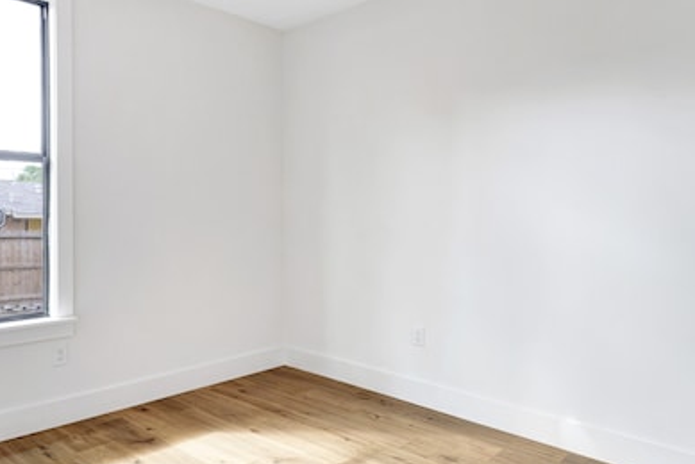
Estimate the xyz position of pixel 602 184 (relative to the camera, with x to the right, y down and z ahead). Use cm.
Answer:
(125, -24, 290)

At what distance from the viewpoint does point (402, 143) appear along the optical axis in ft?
12.1

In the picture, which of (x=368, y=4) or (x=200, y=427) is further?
(x=368, y=4)

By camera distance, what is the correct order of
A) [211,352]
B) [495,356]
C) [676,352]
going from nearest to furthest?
1. [676,352]
2. [495,356]
3. [211,352]

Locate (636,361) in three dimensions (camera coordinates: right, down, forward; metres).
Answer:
(1.36, 0.61, 2.84)

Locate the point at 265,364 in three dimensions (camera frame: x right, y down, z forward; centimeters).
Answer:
(-66, 104, 427)

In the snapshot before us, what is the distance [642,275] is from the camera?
2810mm

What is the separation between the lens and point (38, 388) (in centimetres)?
293

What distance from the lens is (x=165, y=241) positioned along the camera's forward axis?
3572mm

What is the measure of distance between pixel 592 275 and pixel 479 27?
153 cm

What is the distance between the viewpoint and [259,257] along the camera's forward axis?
4.25 meters

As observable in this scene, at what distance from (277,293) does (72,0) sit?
8.37 feet

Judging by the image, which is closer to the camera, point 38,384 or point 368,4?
point 38,384

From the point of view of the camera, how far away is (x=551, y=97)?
10.0 ft

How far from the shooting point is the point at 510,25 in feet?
10.4

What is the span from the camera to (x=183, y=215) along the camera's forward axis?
3676mm

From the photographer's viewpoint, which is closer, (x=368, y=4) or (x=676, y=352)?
(x=676, y=352)

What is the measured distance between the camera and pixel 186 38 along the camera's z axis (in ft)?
12.0

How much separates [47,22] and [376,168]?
226 cm

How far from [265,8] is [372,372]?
2.68 meters

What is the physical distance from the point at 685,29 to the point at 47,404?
148 inches

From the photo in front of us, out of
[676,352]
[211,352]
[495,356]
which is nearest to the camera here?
[676,352]

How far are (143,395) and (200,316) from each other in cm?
65
